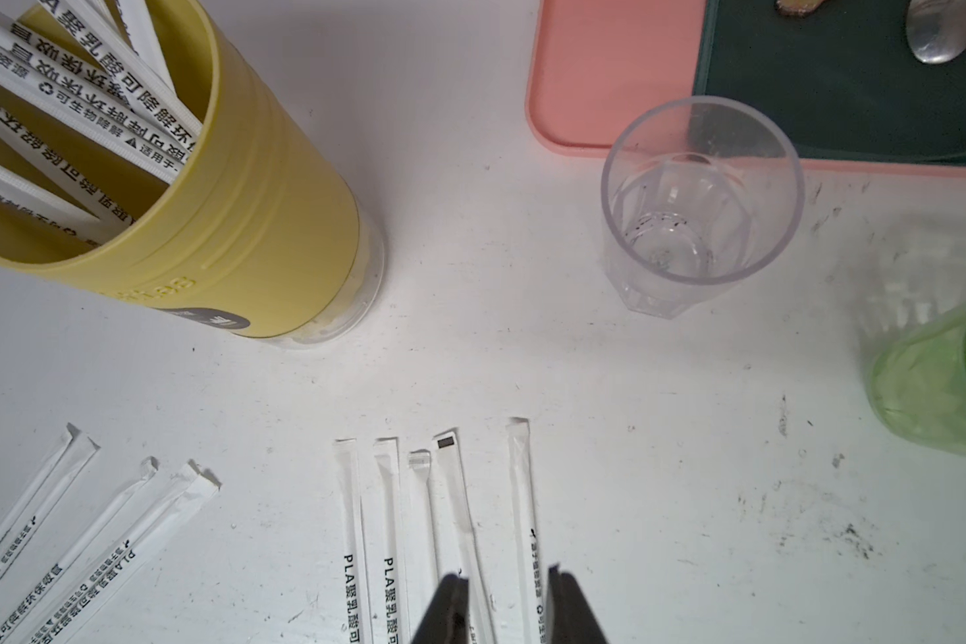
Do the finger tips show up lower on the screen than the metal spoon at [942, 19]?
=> Yes.
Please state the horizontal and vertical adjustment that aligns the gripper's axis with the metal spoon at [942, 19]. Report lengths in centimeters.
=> To line the gripper up with the metal spoon at [942, 19] in its own frame, it should move 27 centimeters to the right and 13 centimeters up.
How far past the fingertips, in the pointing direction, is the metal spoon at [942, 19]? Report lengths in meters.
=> The gripper's remaining advance to be level with the metal spoon at [942, 19] is 0.27 meters.
